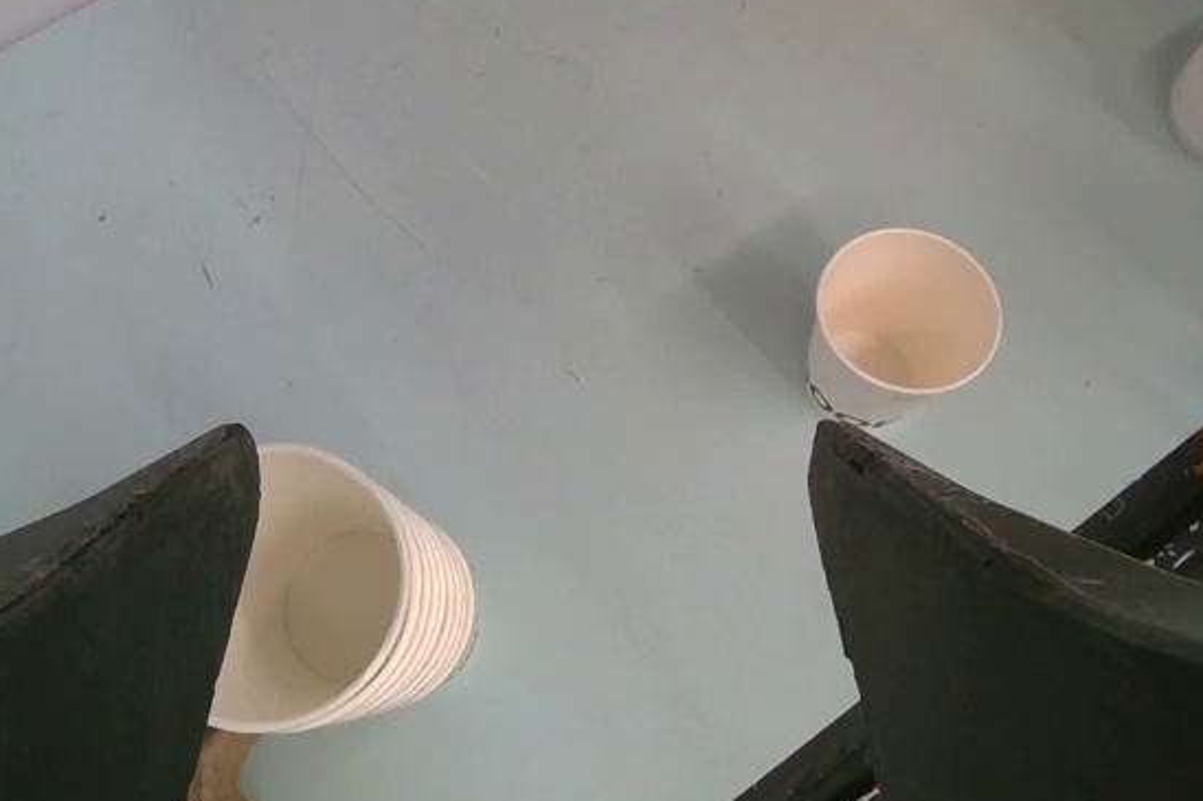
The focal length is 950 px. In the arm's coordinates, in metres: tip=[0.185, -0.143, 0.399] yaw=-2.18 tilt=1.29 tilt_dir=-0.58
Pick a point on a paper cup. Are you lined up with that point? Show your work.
Paper cup: at (909, 308)
Spot straight below the gripper: (597, 646)
Error right in the image ≈ 0.178 m
Error up in the image ≈ 0.172 m
Image right, in the arm's axes = (cos(yaw), sin(yaw)) = (cos(-2.18), sin(-2.18)) = (-0.572, -0.820)
Image up, in the arm's axes = (-sin(yaw), cos(yaw)) = (0.820, -0.572)
Move = error right * image right + error up * image up = 0.178 * (-0.572, -0.820) + 0.172 * (0.820, -0.572) = (0.039, -0.244) m
Target = tip + move = (0.185, -0.143) + (0.039, -0.244) = (0.224, -0.387) m
Distance to move = sqrt(0.039^2 + (-0.244)^2) = 0.247 m
Lined up (within 0.02 m)? 0.247 >= 0.02, so no
